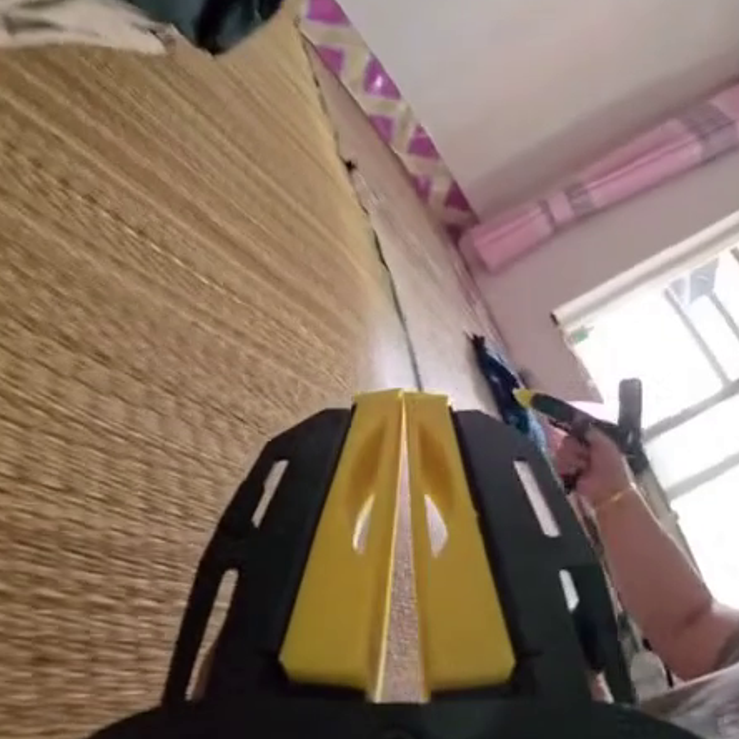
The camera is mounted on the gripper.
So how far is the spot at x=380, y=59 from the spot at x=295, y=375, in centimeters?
249.6 centimetres
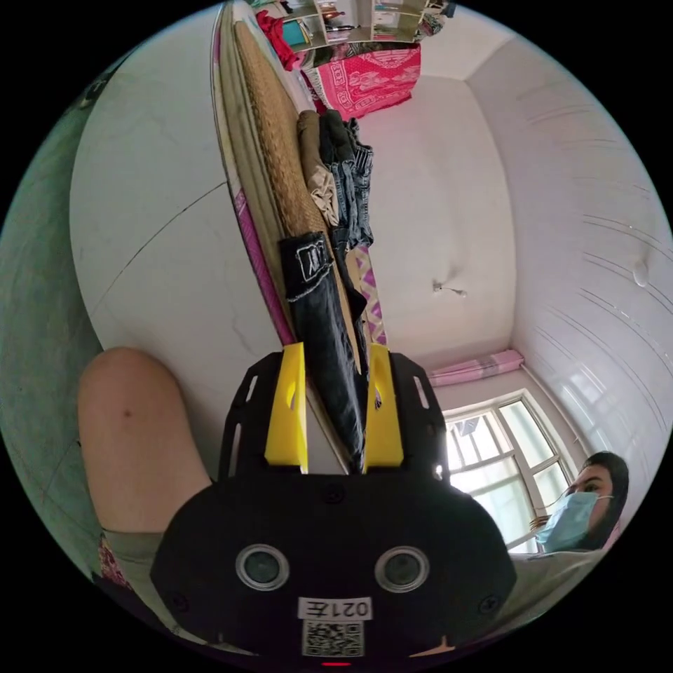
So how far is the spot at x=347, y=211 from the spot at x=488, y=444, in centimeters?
337.8 centimetres
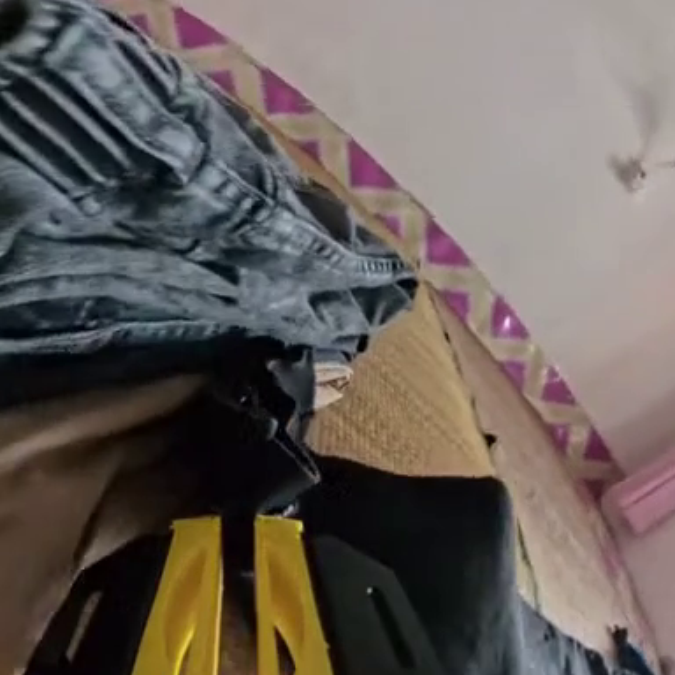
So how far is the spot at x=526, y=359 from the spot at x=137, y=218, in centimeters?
272.0 centimetres
